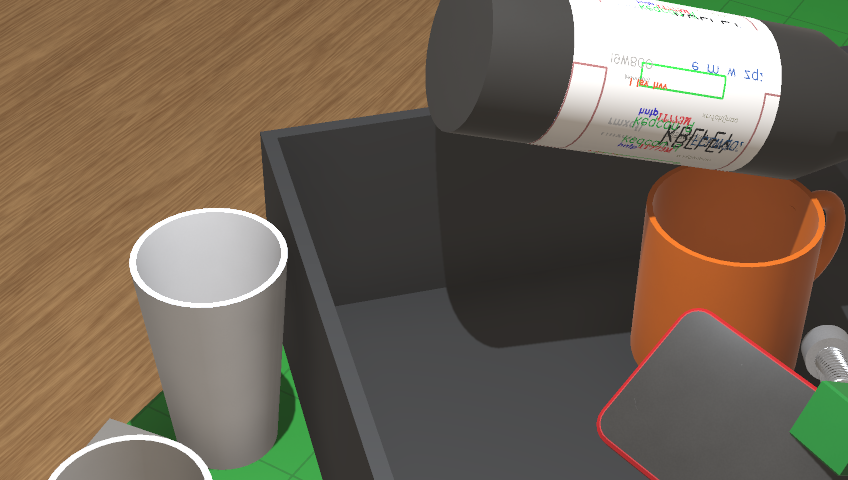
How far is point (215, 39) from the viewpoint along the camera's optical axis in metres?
2.789

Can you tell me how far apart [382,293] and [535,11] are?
8.87 inches

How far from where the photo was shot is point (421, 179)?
81.5 cm

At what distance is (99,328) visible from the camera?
7.168 feet

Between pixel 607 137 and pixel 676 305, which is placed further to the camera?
pixel 676 305

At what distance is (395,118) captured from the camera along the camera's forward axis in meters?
0.788

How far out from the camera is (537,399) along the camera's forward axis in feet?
2.615

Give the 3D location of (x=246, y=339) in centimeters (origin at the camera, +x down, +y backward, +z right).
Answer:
(4.5, -70.4, -8.0)

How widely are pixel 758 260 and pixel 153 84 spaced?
1.970 meters

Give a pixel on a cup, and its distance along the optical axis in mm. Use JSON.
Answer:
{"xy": [217, 339], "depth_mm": 697}

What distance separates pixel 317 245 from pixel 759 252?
0.772 ft

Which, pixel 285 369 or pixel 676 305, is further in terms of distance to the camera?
pixel 285 369

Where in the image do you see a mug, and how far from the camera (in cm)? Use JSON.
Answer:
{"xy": [736, 234], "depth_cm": 83.0}

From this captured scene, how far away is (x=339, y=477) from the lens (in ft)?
2.279

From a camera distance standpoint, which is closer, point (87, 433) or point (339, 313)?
point (339, 313)

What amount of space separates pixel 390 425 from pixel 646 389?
0.542ft

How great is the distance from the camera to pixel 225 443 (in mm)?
748

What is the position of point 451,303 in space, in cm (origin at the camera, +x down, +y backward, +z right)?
(3.5, -85.5, 1.5)

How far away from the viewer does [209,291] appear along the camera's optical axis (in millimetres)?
760
